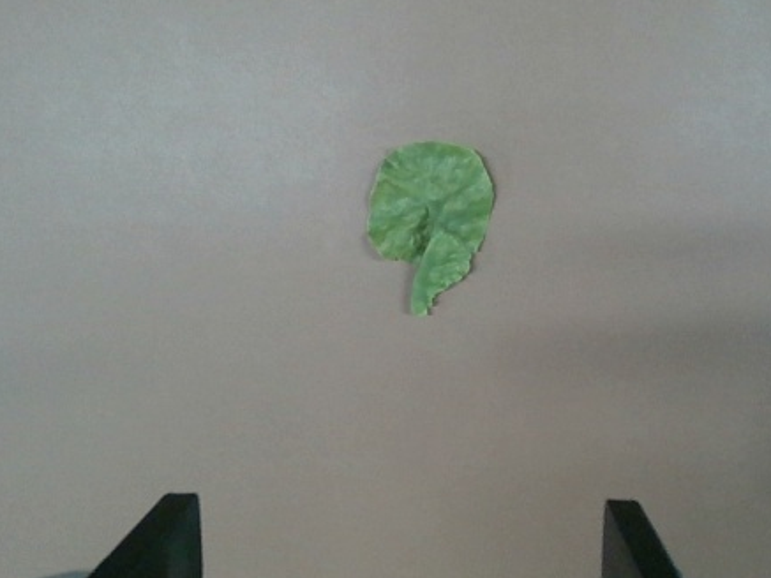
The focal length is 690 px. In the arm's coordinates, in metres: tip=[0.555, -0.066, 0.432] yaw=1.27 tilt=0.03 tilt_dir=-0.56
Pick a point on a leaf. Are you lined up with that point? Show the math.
Leaf: at (431, 196)
Spot straight below the gripper: (439, 289)
Gap right in the image ≈ -0.005 m
Gap up in the image ≈ 0.079 m
Image right, in the arm's axes = (cos(yaw), sin(yaw)) = (cos(1.27), sin(1.27)) = (0.296, 0.955)
Image up, in the arm's axes = (-sin(yaw), cos(yaw)) = (-0.955, 0.296)
Move = gap right * image right + gap up * image up = -0.005 * (0.296, 0.955) + 0.079 * (-0.955, 0.296) = (-0.077, 0.019) m
New position = tip + move = (0.555, -0.066) + (-0.077, 0.019) = (0.478, -0.047) m
Distance to move = sqrt((-0.077)^2 + 0.019^2) = 0.079 m
Lined up (within 0.02 m)? 0.079 >= 0.02, so no
